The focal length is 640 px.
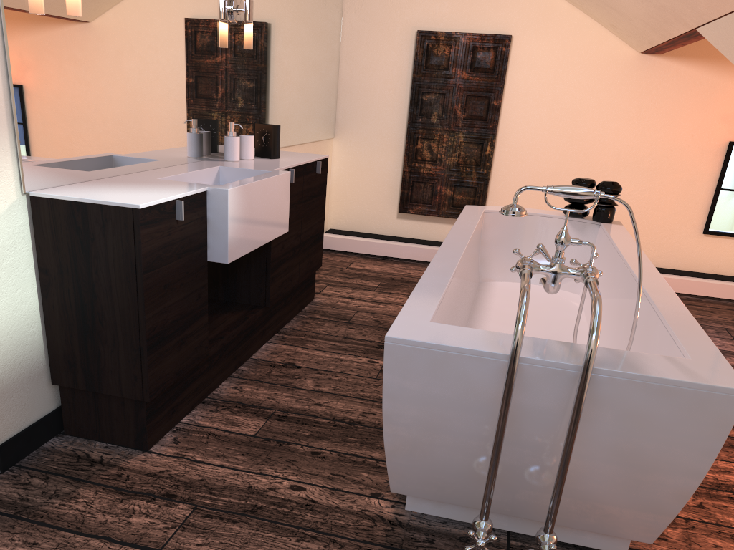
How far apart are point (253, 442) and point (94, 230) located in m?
0.90

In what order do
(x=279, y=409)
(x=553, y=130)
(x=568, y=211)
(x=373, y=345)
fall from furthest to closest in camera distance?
(x=553, y=130)
(x=373, y=345)
(x=279, y=409)
(x=568, y=211)

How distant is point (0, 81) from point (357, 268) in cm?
296

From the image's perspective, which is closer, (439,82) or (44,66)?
(44,66)

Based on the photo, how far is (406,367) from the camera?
5.06 ft

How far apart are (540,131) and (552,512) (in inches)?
138

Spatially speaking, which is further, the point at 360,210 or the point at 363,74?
the point at 360,210

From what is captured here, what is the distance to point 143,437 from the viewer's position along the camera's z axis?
2.14 m

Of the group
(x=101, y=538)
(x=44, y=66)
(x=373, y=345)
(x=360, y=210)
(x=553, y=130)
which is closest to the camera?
(x=101, y=538)

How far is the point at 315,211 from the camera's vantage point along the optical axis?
345 cm

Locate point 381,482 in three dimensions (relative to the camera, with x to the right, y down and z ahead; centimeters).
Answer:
(5, 60, 209)

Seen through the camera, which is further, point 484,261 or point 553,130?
point 553,130

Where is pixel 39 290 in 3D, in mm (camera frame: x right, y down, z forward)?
(-1036, -32, 2011)

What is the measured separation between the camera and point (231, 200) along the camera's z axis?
2213 millimetres

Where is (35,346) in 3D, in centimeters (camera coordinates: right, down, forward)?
(-106, 15, 204)

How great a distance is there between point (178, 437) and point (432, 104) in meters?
3.20

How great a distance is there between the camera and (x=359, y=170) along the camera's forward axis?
16.1 ft

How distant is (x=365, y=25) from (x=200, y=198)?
2.98 meters

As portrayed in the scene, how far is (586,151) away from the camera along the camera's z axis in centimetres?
448

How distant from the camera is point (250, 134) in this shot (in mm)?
3353

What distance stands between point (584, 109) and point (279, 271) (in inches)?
104

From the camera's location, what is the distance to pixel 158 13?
2.40 m

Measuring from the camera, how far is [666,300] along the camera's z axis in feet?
6.42
